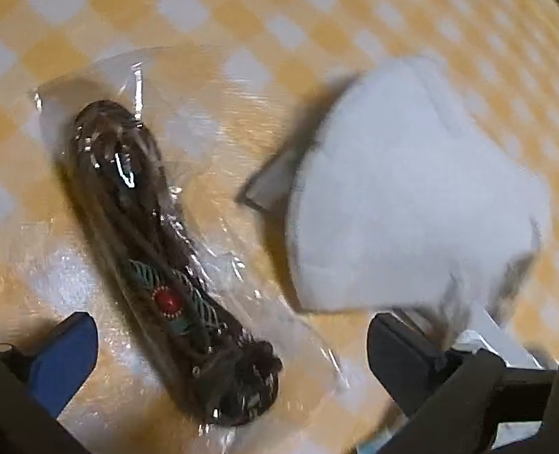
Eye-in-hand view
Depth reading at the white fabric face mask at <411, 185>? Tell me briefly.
The white fabric face mask at <411, 185> appears at a camera distance of 22.4 centimetres.
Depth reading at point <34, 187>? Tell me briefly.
Point <34, 187> appears at a camera distance of 16.9 centimetres.
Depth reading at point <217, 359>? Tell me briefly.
Point <217, 359> appears at a camera distance of 16.1 centimetres.
